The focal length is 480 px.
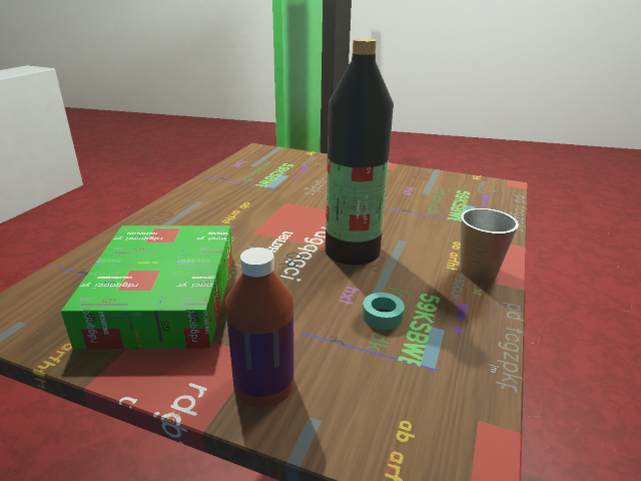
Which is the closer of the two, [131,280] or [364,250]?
[131,280]

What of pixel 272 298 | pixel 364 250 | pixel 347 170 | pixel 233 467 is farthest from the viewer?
pixel 233 467

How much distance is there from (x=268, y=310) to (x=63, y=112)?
2587 mm

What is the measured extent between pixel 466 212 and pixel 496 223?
0.051 meters

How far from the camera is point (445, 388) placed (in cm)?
51.2

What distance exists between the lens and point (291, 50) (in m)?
2.275

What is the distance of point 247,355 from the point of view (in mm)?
453

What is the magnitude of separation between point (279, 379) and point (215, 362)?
0.101 meters

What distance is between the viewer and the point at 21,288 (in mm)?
658

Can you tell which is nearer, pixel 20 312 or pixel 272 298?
pixel 272 298

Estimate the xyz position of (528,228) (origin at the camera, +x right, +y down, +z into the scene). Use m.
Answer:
(1.031, -0.057, 2.377)

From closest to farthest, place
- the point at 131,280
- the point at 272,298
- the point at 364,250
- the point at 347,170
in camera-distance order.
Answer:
the point at 272,298 < the point at 131,280 < the point at 347,170 < the point at 364,250

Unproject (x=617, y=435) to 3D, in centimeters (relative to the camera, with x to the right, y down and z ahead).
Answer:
(81.4, 53.4, 131.4)

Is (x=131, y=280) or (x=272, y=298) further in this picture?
(x=131, y=280)

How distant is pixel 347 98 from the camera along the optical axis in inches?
24.26

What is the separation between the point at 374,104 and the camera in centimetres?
61.3

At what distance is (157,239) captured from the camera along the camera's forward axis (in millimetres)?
668

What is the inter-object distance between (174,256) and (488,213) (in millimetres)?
450

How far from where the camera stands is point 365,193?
0.669 metres

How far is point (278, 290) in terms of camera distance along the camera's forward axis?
0.443 metres

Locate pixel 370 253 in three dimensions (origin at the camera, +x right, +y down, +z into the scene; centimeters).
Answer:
(7.5, 1.9, 72.2)

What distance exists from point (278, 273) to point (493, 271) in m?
0.308

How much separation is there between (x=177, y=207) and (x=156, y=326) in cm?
38.8
